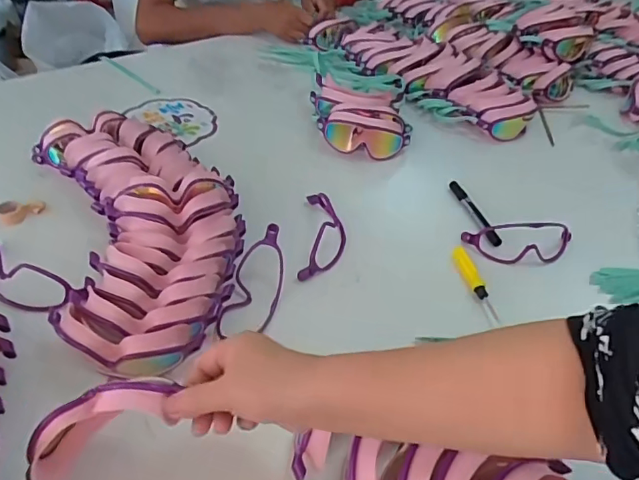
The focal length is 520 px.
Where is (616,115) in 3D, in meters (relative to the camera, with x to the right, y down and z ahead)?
(0.590, -0.246, 1.024)

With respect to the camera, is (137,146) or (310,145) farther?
(310,145)

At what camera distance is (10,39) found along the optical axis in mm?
2388

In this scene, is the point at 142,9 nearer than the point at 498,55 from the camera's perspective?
No

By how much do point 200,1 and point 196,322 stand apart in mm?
1024

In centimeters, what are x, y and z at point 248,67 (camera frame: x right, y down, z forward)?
(-14.0, -34.1, 102.4)

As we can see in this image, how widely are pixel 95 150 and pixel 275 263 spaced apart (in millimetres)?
316

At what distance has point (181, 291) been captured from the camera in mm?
563

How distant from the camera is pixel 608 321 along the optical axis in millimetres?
339

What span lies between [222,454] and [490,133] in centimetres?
70.3

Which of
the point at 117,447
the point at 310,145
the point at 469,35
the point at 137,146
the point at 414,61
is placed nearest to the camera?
the point at 117,447

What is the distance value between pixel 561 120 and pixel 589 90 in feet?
0.446

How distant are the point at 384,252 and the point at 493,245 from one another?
0.504 feet

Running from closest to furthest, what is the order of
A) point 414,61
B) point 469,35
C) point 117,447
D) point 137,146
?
point 117,447 → point 137,146 → point 414,61 → point 469,35

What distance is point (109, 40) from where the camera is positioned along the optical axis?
6.524ft

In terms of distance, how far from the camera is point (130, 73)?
3.353 feet

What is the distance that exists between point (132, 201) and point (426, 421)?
41.8 cm

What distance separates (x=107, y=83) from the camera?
99.5cm

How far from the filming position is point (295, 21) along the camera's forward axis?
3.775 feet

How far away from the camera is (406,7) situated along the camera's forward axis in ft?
4.063

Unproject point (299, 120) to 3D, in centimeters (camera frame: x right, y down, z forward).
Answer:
(-3.5, -21.1, 91.2)

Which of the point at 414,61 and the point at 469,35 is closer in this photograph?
the point at 414,61

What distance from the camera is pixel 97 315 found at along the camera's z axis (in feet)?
1.720
